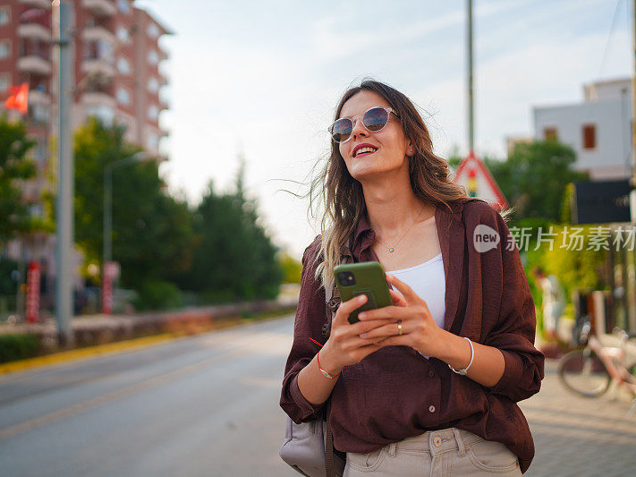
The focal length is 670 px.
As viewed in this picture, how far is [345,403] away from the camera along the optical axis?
2.05m

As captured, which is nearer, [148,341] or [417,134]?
[417,134]

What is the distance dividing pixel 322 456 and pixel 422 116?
120cm

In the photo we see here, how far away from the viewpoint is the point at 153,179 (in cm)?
3704

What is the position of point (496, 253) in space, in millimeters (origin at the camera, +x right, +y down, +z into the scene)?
(531, 45, 2005)

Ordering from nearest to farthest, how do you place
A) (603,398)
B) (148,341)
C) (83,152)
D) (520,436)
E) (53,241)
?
(520,436), (603,398), (148,341), (83,152), (53,241)

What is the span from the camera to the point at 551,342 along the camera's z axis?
14115mm

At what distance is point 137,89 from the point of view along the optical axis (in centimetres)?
5778

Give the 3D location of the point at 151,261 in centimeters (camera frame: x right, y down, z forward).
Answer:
(-925, 129, 3745)

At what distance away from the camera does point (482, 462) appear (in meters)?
1.93

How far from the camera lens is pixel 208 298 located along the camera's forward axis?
42834mm

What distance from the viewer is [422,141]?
91.1 inches

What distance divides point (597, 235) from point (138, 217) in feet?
111

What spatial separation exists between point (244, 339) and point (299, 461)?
72.0 ft

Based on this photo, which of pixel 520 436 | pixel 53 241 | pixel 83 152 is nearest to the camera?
pixel 520 436

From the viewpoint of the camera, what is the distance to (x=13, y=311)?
2080 cm

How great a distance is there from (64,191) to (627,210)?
14265 mm

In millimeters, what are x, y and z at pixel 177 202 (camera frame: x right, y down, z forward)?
(-7896, -2011, 37860)

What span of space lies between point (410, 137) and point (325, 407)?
0.94 meters

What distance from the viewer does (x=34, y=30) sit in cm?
5146

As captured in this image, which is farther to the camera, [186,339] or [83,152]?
[83,152]

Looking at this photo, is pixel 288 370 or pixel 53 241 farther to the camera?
pixel 53 241

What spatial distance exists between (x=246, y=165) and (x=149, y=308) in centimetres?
1693
